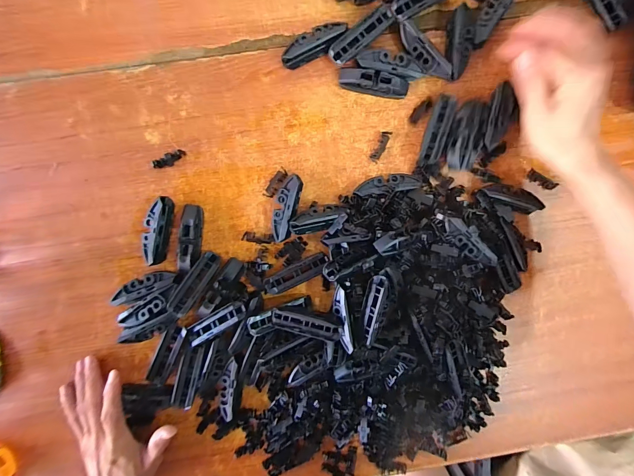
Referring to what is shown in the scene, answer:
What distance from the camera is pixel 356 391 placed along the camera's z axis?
36.8cm

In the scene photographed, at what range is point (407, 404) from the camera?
372 millimetres

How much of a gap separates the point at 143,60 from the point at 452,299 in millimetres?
399

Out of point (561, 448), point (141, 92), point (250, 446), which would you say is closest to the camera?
point (141, 92)

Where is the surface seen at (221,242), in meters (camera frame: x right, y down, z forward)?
(-0.105, 0.005, 0.361)

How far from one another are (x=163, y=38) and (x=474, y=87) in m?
0.329

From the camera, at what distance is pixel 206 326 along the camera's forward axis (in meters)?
0.354

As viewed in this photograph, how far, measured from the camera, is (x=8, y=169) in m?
0.340

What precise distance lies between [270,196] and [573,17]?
1.055 ft

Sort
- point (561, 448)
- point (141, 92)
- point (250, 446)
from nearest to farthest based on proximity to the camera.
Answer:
point (141, 92), point (250, 446), point (561, 448)

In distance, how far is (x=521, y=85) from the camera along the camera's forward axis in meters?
0.291

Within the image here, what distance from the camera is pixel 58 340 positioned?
36.2 centimetres

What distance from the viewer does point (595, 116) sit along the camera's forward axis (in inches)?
10.96

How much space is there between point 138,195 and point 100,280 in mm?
103

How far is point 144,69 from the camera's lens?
33.5cm

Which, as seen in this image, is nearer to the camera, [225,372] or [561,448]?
[225,372]

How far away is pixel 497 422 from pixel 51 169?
585mm

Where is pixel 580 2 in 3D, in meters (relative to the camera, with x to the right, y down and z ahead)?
(0.279, -0.249, 0.349)

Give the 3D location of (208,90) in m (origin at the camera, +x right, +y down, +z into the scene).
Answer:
(-0.113, -0.153, 0.344)

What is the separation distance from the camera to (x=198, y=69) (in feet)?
1.118

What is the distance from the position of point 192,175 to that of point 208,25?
0.149 meters

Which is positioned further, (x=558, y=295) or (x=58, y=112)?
(x=558, y=295)

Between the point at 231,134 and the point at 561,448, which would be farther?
the point at 561,448
